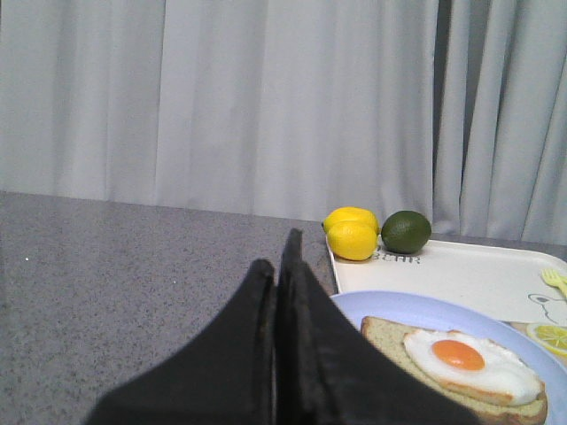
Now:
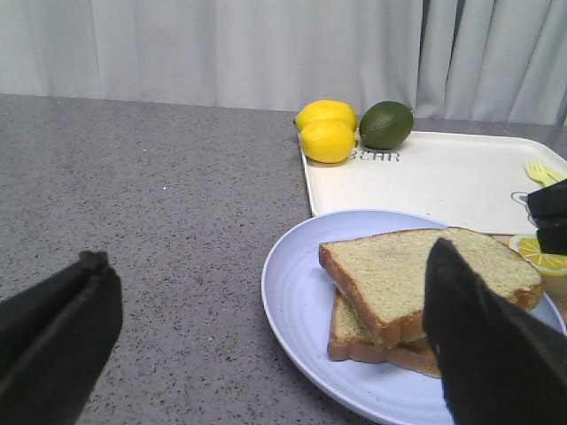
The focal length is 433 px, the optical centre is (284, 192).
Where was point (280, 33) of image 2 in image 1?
[311, 154]
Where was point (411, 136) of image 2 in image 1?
[430, 244]
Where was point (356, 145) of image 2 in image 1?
[379, 249]
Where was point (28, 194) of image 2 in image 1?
[90, 269]
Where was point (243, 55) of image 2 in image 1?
[278, 172]
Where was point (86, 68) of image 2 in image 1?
[144, 178]
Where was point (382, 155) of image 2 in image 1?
[403, 258]
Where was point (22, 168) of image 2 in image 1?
[85, 250]
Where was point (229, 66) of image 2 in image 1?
[265, 181]
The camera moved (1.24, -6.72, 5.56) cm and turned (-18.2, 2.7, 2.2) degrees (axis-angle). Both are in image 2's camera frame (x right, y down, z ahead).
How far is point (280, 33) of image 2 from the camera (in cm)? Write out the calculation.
Match in image 1: (311, 154)
Lens distortion: small
Corrected for the turn = (311, 154) rotated by (18.2, -2.7, -2.2) degrees = (287, 6)
Shift in y = 6 − 33 = -27 px
Pixels from centre = 6 − 192 = -186 px
Depth = (focal length × move down − pixels from centre × move ahead) ÷ shift = (433 × (-6.72) − (-186) × 5.56) ÷ (-27) = (-2909.76 − (-1034.16)) ÷ (-27) = -1875.6 ÷ (-27) = 69.5 cm
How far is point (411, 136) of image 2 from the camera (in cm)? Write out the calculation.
Match in image 1: (430, 244)
Lens distortion: small
Corrected for the turn = (430, 244) rotated by (18.2, -2.7, -2.2) degrees = (409, 100)
Shift in y = 100 − 136 = -36 px
Pixels from centre = 100 − 192 = -92 px
Depth = (focal length × move down − pixels from centre × move ahead) ÷ shift = (433 × (-6.72) − (-92) × 5.56) ÷ (-36) = (-2909.76 − (-511.52)) ÷ (-36) = -2398.24 ÷ (-36) = 66.6 cm
